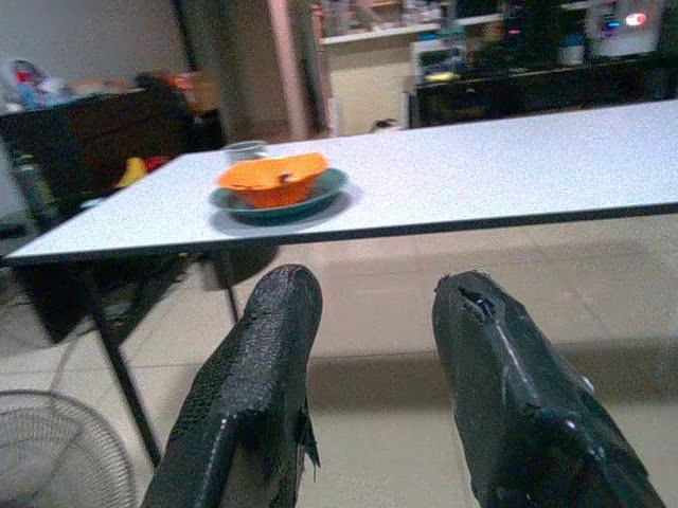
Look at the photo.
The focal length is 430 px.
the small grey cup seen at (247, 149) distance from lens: 780 mm.
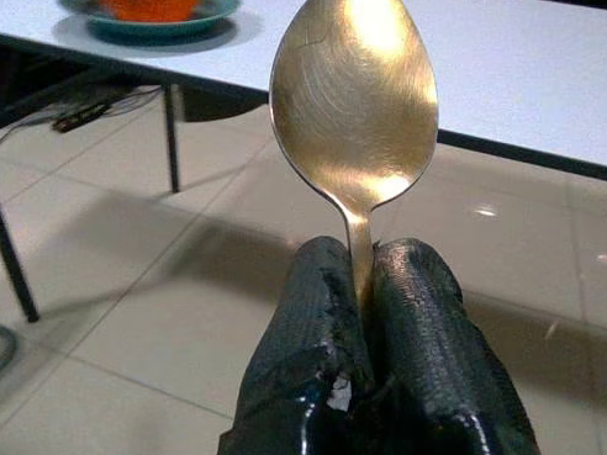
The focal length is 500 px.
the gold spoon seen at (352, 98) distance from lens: 113 mm.
